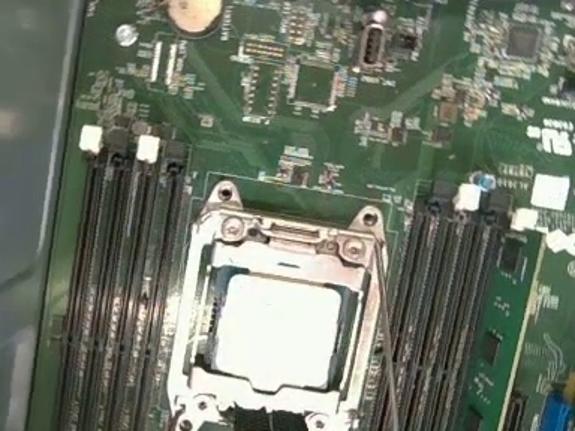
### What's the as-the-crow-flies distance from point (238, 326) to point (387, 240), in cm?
About 6.6 centimetres

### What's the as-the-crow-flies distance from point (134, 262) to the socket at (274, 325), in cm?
About 5.9 centimetres

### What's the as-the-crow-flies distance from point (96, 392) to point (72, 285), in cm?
About 4.5 centimetres

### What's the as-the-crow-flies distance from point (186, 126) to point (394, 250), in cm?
About 9.4 centimetres

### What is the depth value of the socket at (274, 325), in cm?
About 22.7 centimetres

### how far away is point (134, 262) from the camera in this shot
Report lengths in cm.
About 22.5 centimetres

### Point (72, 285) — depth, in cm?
About 22.2 centimetres

